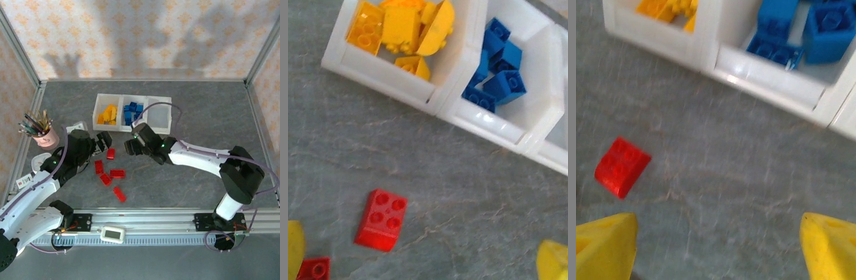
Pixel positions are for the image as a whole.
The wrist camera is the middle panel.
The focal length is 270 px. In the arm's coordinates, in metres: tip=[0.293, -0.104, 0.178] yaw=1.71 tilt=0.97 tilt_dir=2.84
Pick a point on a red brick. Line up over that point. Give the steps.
Red brick: pixel (381, 220)
Spot straight below the gripper: (333, 239)
Offset right in the picture ≈ 0.032 m
Offset up in the picture ≈ 0.015 m
Picture right, in the arm's axes = (cos(yaw), sin(yaw)) = (cos(1.71), sin(1.71)) = (-0.139, 0.990)
Picture up, in the arm's axes = (-sin(yaw), cos(yaw)) = (-0.990, -0.139)
Move = offset right × picture right + offset up × picture up = 0.032 × (-0.139, 0.990) + 0.015 × (-0.990, -0.139) = (-0.019, 0.030) m
Target = tip + move = (0.293, -0.104) + (-0.019, 0.030) = (0.274, -0.074) m
Distance to move = √((-0.019)² + 0.030²) = 0.036 m
Lined up before moving (within 0.02 m)? 0.036 ≥ 0.02, so no
